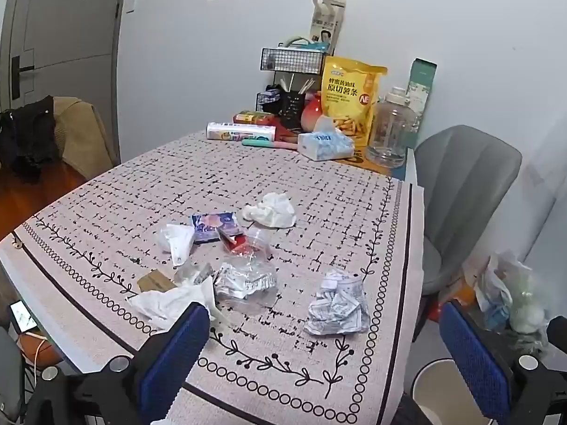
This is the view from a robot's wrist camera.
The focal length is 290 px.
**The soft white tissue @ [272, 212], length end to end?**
8.3 centimetres.

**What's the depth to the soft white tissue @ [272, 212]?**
44.6 centimetres.

